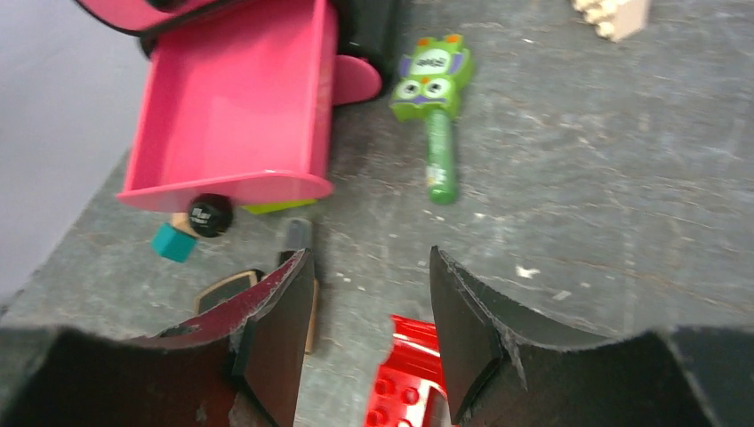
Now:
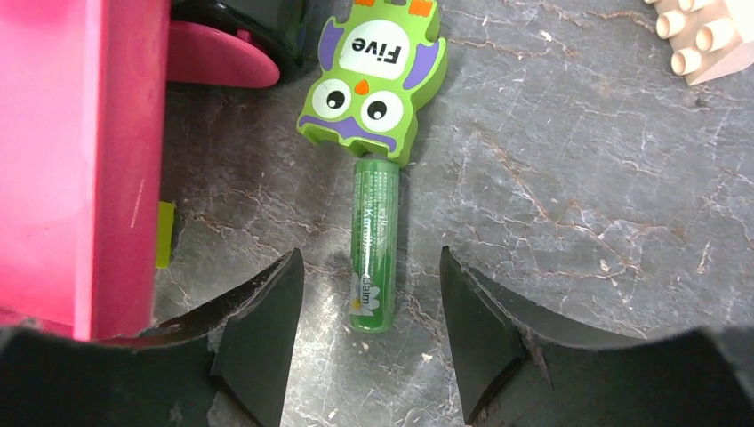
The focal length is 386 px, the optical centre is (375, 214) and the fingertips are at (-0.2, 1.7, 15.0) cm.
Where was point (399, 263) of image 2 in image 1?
[456, 168]
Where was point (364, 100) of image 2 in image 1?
[427, 85]
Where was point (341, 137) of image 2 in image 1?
[415, 104]
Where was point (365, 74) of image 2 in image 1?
[426, 74]
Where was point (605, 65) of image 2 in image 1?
[564, 45]
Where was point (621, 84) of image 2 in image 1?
[575, 51]
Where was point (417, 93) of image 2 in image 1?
[456, 77]
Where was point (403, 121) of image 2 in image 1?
[449, 89]
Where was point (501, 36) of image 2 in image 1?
[502, 47]
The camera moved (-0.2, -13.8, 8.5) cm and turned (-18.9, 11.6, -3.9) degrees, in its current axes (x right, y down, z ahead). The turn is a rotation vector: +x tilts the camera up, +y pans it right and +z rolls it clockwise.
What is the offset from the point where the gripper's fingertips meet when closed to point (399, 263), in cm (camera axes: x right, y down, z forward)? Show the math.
Match in image 1: (456, 168)
Lens distortion: small
Without the rotation = (456, 168) rotated by (18.9, -11.6, 3.9) degrees = (388, 34)
Disparity in y = 34 - 263 = -229 px
Pixels from centre = 34 - 214 = -180 px
Depth = (focal length × move down - pixels from centre × move ahead) / disparity = (386 × (-13.8) - (-180) × 8.5) / (-229) = (-5326.8 - (-1530)) / (-229) = -3796.8 / (-229) = 16.6 cm
Right of the camera = (x - centre x) × depth / focal length = (399 - 375) × 16.6 / 386 = 1.0 cm
Down from the camera = (y - centre y) × depth / focal length = (263 - 214) × 16.6 / 386 = 2.1 cm
Offset = (right, down, depth) - fingertips = (1.0, 2.1, 16.6) - (-0.2, 1.7, 15.0) = (1.2, 0.4, 1.6) cm
Between the fingers? maybe
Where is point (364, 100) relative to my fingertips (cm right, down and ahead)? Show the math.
Match in image 1: (427, 85)
Lens distortion: small
Without the rotation = (427, 85) rotated by (18.9, -11.6, 3.9) degrees = (365, -77)
Disparity in y = -77 - 100 = -177 px
Pixels from centre = -77 - 214 = -291 px
Depth = (focal length × move down - pixels from centre × move ahead) / disparity = (386 × (-13.8) - (-291) × 8.5) / (-177) = (-5326.8 - (-2473.5)) / (-177) = -2853.3 / (-177) = 16.1 cm
Right of the camera = (x - centre x) × depth / focal length = (364 - 375) × 16.1 / 386 = -0.5 cm
Down from the camera = (y - centre y) × depth / focal length = (100 - 214) × 16.1 / 386 = -4.8 cm
Offset = (right, down, depth) - fingertips = (-0.5, -4.8, 16.1) - (-0.2, 1.7, 15.0) = (-0.3, -6.5, 1.1) cm
Between the fingers? no
